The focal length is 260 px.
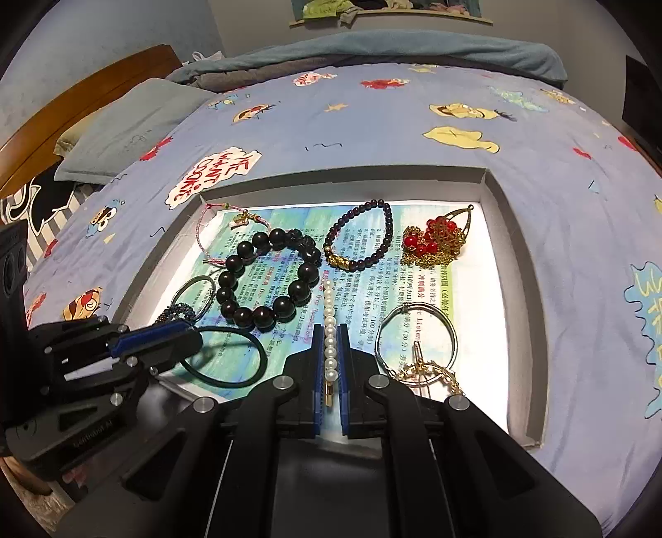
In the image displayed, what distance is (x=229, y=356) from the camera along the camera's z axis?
156 mm

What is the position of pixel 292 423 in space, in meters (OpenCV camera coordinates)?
(-0.010, 0.044, 0.064)

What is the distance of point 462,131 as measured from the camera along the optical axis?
0.904ft

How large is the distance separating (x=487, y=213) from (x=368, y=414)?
17.4 cm

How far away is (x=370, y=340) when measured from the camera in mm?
142

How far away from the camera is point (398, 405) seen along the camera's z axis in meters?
0.067

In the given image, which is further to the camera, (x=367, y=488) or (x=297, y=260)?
(x=297, y=260)

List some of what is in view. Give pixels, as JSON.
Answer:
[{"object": "dark bead bracelet", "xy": [269, 279]}, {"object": "pearl hair clip", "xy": [328, 327]}, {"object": "silver hoop", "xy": [418, 344]}]

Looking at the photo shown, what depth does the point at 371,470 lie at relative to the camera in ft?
0.310

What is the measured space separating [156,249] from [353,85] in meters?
0.610

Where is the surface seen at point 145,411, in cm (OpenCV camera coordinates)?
(-14.1, 10.9, 13.7)

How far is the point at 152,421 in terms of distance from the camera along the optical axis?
0.130 m

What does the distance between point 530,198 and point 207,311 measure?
11.93 inches

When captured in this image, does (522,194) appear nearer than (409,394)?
No

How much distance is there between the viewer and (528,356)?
91 millimetres

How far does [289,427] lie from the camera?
0.064 m

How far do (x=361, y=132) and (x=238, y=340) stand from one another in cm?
30.9
